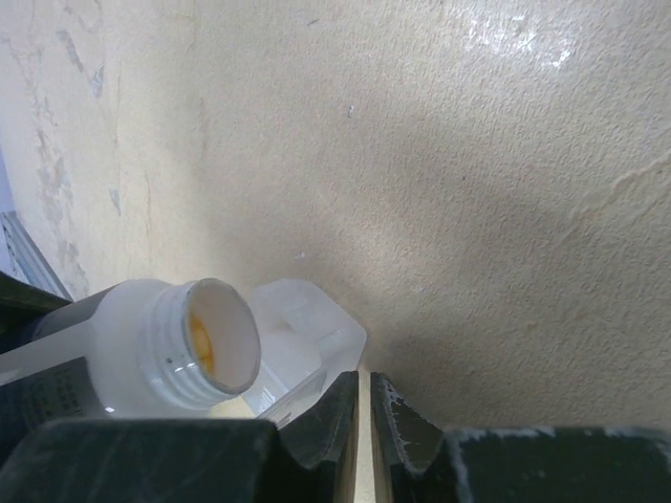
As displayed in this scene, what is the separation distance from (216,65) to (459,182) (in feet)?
0.38

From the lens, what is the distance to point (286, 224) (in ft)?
0.56

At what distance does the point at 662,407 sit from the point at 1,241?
2.426ft

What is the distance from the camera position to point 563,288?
9.9cm

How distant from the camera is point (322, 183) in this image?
0.15m

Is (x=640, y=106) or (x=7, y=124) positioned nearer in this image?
(x=640, y=106)

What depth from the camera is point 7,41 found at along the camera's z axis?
399 millimetres

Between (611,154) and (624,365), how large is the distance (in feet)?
0.15

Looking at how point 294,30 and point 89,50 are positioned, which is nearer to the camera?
point 294,30

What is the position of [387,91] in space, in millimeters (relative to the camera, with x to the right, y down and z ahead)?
(14, -43, 122)

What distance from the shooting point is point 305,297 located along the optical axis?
161 mm

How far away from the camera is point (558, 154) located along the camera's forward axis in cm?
9.3

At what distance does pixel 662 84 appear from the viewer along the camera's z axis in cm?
7.6

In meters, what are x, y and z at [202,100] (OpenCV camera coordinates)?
(-0.055, -0.063, 0.194)

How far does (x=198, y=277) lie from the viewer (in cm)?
24.2

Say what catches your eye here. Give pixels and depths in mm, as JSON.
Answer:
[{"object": "container", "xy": [309, 335], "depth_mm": 148}]

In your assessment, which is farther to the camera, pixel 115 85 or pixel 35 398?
pixel 115 85

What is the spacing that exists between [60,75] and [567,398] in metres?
0.36
